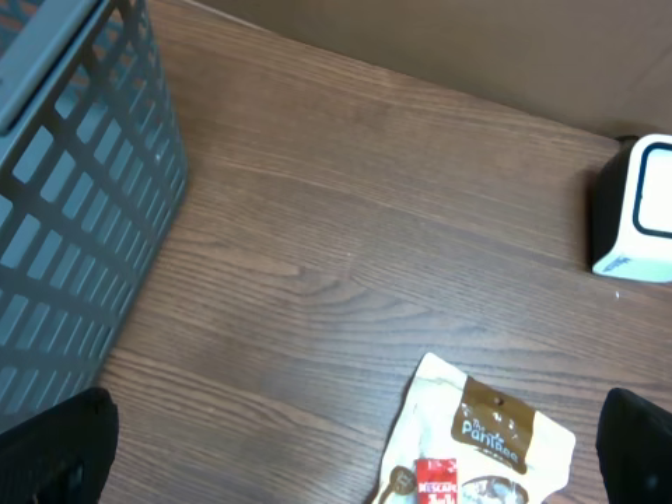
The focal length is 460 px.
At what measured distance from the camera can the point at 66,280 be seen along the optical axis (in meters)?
0.27

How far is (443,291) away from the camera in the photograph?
0.44 metres

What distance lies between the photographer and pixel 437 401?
389mm

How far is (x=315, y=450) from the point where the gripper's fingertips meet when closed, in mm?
326

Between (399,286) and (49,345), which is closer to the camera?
(49,345)

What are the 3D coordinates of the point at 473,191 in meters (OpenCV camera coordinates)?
(0.145, -0.064, 0.472)

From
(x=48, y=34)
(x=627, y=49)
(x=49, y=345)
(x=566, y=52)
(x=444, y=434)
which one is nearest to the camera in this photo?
(x=48, y=34)

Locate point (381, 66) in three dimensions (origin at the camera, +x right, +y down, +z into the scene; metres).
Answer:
(0.052, -0.211, 0.515)

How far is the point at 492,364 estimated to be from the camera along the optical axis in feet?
1.37

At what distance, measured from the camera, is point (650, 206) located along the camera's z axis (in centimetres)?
39.7

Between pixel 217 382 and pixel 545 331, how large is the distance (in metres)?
0.31

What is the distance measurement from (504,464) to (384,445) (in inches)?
3.96

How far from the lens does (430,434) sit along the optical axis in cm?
37.8

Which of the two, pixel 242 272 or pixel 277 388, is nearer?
pixel 277 388

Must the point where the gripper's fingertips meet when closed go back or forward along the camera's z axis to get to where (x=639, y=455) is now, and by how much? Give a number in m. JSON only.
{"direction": "back", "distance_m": 0.020}

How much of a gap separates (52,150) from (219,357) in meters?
0.24

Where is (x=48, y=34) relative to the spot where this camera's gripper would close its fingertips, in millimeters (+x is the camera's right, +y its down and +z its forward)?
(-114, -118, 83)

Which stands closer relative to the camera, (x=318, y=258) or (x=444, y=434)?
(x=444, y=434)

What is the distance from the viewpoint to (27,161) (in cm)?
20.9

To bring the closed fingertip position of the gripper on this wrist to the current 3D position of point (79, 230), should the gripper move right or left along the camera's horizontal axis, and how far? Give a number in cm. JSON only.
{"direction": "left", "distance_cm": 15.1}

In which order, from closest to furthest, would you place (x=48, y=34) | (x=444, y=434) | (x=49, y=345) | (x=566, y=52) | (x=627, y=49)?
(x=48, y=34) → (x=49, y=345) → (x=444, y=434) → (x=627, y=49) → (x=566, y=52)

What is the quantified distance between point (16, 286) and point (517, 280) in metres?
0.40

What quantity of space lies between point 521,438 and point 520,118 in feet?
1.10

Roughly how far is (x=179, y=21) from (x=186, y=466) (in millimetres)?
468

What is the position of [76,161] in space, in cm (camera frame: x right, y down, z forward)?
(-13.7, -4.8, 24.4)

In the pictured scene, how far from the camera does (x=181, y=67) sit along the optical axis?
0.50 meters

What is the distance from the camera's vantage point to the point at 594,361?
423 millimetres
